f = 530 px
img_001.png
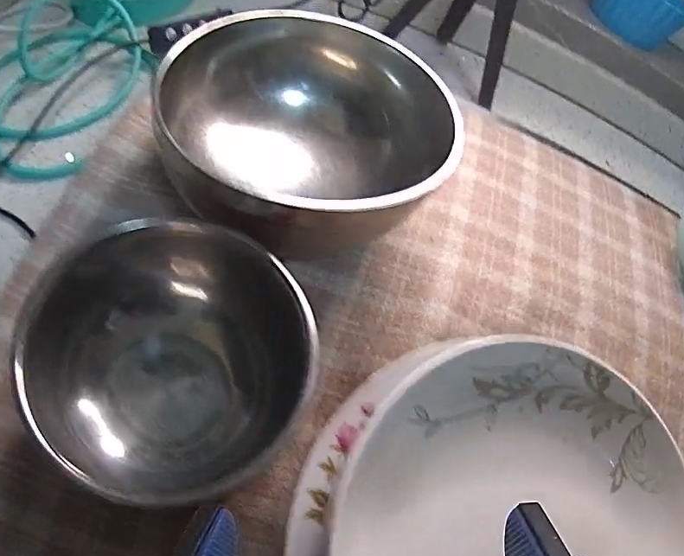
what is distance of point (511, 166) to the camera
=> Approximately 36.2 cm.
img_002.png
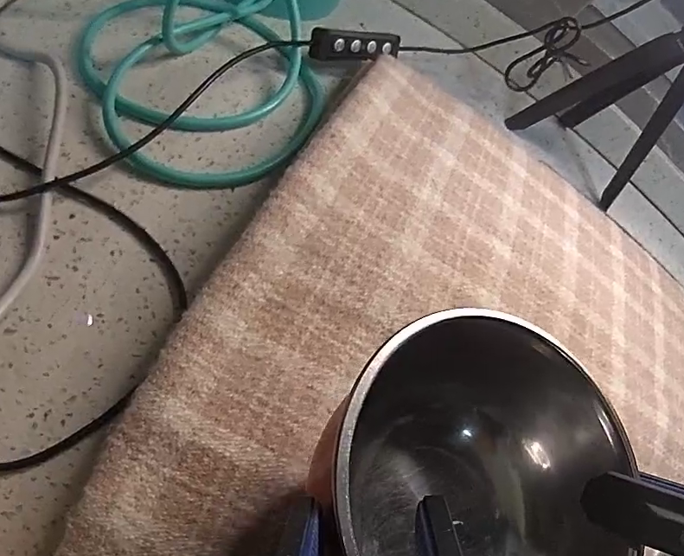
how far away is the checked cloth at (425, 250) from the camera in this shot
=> It's 25.2 cm away.
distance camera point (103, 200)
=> It's roughly 22.6 cm from the lens.
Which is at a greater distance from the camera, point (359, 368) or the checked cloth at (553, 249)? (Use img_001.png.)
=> That would be the checked cloth at (553, 249).
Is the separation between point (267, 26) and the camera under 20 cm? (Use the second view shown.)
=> No.
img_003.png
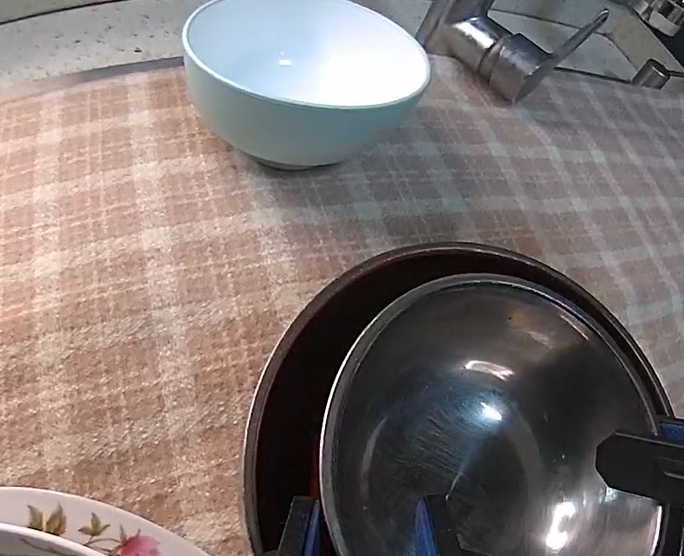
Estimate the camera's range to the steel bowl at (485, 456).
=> Its depth is about 15.7 cm.
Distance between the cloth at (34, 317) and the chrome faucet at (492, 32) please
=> I'd say 30.6 cm.
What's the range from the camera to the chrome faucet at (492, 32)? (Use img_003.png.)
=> Estimated at 31.4 cm.
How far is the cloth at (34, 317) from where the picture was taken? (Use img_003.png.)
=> Maybe 18.3 cm.
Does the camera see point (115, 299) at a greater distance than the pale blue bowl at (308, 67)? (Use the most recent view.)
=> No.
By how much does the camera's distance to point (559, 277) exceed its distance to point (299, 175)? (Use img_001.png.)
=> My estimate is 5.2 cm.
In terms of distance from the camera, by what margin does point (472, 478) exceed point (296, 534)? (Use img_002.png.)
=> Close to 7.0 cm.
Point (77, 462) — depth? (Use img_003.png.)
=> Roughly 16.4 cm.
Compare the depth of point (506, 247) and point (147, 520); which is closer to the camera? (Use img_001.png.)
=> Point (147, 520), it seems.
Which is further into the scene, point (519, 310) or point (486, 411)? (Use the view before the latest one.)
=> Point (519, 310) is more distant.
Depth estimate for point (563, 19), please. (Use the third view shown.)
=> That's 52.4 cm.
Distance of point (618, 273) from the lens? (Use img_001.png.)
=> About 33.6 cm from the camera.
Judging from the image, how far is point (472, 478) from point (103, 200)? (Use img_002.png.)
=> roughly 19.6 cm
